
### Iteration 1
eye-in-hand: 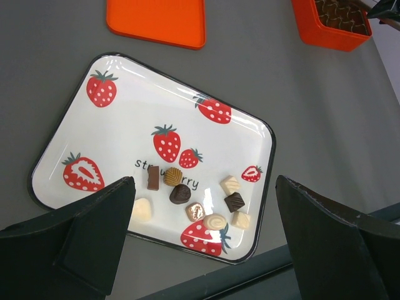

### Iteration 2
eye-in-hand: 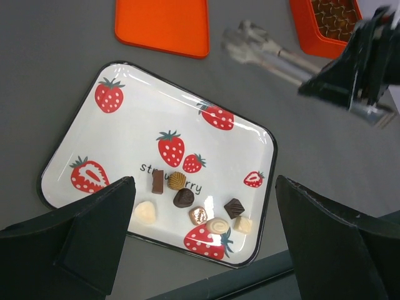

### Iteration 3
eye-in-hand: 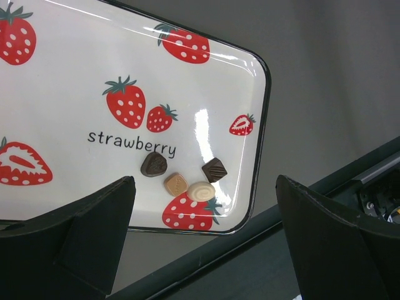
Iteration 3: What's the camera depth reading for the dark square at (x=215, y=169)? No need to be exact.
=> Roughly 34 centimeters from the viewpoint.
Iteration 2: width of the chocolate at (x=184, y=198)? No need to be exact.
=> Best guess: 3 centimeters.
